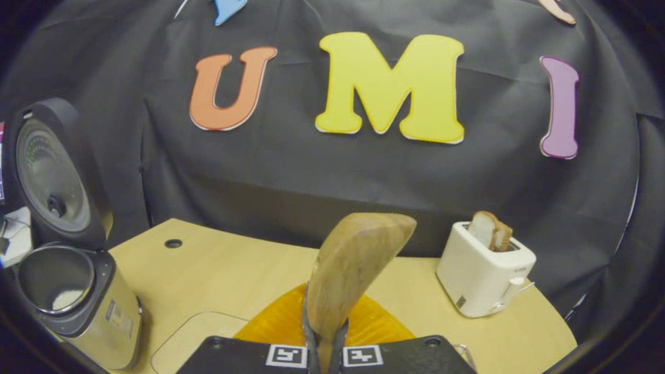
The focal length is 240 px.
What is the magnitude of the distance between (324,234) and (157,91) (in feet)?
2.942

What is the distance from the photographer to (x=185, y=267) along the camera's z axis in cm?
44.0

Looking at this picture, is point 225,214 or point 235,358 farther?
point 225,214

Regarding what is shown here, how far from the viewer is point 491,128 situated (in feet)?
1.508

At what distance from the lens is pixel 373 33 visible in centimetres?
50.4

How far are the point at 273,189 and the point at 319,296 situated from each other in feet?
1.919

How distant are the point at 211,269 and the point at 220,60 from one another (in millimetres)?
743

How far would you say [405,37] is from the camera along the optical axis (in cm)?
48.2

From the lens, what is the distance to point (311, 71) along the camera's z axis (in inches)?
22.57

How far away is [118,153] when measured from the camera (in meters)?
0.645

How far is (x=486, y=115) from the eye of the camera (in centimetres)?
45.7

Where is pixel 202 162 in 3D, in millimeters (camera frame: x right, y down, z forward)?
(-424, -98, 699)

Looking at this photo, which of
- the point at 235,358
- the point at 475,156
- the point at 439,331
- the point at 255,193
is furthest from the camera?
the point at 255,193

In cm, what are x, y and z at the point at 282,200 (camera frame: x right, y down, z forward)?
(-13.6, 4.1, 64.9)

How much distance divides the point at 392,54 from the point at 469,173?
1.245 ft

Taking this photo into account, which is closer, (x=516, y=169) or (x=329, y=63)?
(x=516, y=169)

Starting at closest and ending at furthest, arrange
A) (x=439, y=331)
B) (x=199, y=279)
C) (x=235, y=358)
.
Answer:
(x=235, y=358)
(x=439, y=331)
(x=199, y=279)

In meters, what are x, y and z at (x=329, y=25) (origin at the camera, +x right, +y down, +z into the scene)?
(0.002, -0.524, 0.534)

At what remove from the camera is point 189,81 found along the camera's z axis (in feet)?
2.264

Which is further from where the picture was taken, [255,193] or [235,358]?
[255,193]

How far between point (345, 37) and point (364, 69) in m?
0.127

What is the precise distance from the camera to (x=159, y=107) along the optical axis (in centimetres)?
69.8

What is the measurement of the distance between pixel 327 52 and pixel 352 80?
0.126 metres
